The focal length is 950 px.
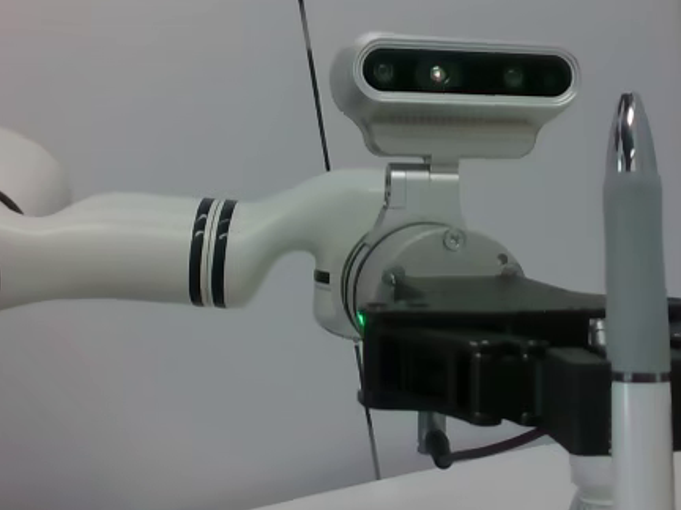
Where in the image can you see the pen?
[636,354]

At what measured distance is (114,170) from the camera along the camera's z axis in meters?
0.88

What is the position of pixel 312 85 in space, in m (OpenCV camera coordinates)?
(-0.026, -0.159, 0.892)

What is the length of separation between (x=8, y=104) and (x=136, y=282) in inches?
15.24

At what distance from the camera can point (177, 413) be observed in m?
0.91

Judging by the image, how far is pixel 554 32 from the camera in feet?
2.95

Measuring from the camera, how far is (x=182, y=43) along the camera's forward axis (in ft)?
2.87

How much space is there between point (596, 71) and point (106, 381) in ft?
1.79

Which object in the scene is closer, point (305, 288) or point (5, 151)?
point (5, 151)

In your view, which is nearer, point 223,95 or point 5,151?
point 5,151

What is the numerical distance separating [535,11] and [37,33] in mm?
455

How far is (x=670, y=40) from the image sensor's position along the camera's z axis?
909 millimetres

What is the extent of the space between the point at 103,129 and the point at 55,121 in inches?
1.59

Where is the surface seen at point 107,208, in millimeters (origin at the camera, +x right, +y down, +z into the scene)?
(-133, -27, 562)

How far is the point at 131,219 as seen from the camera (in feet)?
1.82

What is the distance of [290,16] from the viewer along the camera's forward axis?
881 millimetres

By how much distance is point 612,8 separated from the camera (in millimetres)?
901
